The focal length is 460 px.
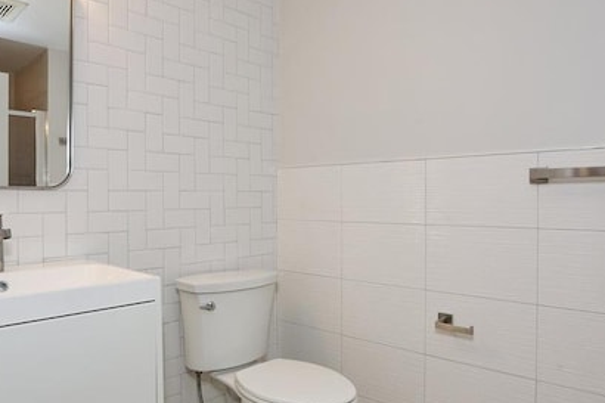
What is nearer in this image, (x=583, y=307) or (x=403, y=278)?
(x=583, y=307)

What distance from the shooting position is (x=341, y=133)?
2129mm

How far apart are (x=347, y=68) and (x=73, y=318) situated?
1511mm

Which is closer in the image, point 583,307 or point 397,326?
point 583,307

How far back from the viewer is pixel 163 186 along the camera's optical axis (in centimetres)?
192

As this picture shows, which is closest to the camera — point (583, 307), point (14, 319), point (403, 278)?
point (14, 319)

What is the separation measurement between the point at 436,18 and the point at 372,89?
0.37 meters

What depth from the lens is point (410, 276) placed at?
189cm

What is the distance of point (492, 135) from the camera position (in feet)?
5.55

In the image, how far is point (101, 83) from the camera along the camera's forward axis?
173 cm

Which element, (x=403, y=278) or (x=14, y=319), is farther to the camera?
(x=403, y=278)

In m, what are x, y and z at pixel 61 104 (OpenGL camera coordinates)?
(-0.85, 0.34, -1.63)

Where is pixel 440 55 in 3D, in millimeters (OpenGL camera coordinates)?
(538, 569, -1817)

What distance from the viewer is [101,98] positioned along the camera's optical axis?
68.2 inches

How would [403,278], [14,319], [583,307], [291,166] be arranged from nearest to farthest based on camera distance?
[14,319] < [583,307] < [403,278] < [291,166]

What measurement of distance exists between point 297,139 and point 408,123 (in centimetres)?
61

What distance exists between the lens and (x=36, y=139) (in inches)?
62.2

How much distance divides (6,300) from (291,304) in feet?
4.70

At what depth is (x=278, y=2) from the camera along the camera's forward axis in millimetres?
2387

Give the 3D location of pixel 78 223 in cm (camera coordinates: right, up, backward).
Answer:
(-82, -8, -168)

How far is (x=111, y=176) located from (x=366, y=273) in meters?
1.13

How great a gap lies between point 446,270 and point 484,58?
0.80 meters

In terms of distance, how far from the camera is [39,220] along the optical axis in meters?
1.59
